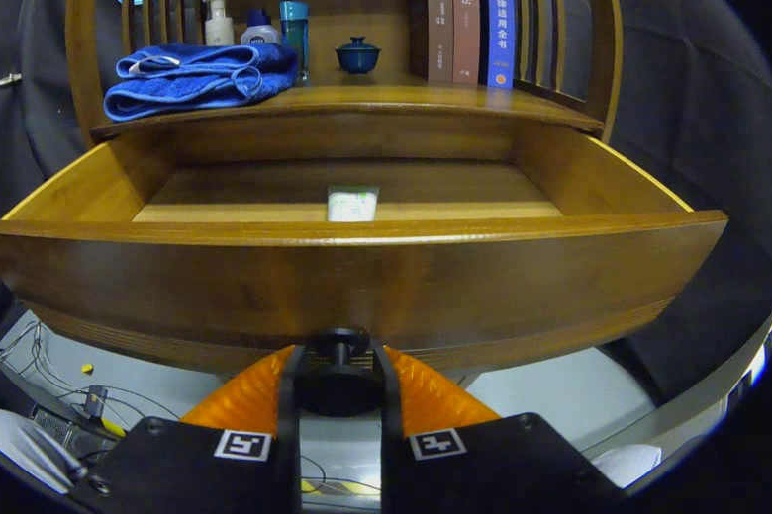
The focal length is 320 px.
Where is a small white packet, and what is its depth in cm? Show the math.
Position in the image: (352, 203)
Endpoints: (326, 203), (377, 203)
Apparent span = 377 − 326 = 51 px
True span ≈ 5.1 cm
Depth = focal length × true span ÷ apparent span = 320 × 5.1 ÷ 51 = 32.0 cm
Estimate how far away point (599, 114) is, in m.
0.236
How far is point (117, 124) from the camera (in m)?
0.254
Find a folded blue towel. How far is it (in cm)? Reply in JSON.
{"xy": [201, 79], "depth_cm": 24.7}
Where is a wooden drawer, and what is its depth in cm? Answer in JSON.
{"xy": [344, 275], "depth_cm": 11.7}
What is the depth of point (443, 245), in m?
0.109
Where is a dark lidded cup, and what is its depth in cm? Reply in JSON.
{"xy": [357, 55], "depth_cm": 41.6}
